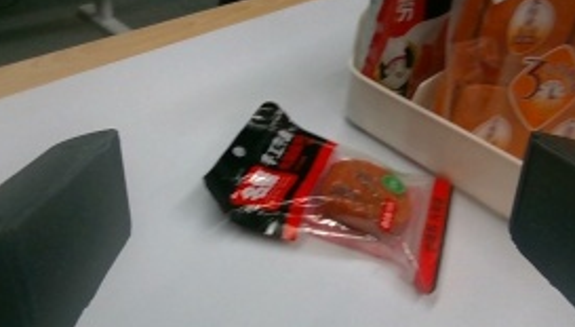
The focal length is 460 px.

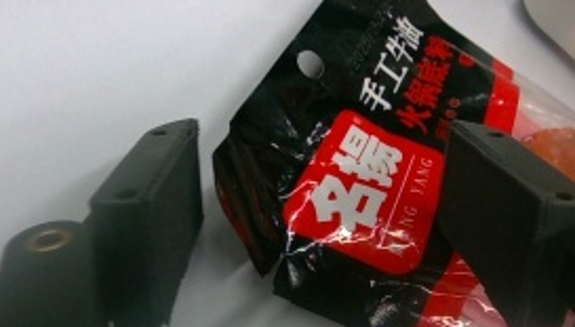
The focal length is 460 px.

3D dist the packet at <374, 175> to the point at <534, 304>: 50 mm
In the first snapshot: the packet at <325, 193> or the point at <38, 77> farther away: the point at <38, 77>
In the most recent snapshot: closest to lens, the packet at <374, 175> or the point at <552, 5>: the packet at <374, 175>
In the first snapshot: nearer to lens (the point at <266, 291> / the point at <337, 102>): the point at <266, 291>
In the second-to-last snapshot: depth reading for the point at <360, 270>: 271 mm
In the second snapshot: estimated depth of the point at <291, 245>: 98 mm
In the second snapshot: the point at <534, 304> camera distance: 72 mm
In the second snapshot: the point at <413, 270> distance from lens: 100 mm
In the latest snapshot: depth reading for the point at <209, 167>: 118 mm
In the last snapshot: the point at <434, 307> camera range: 100 mm
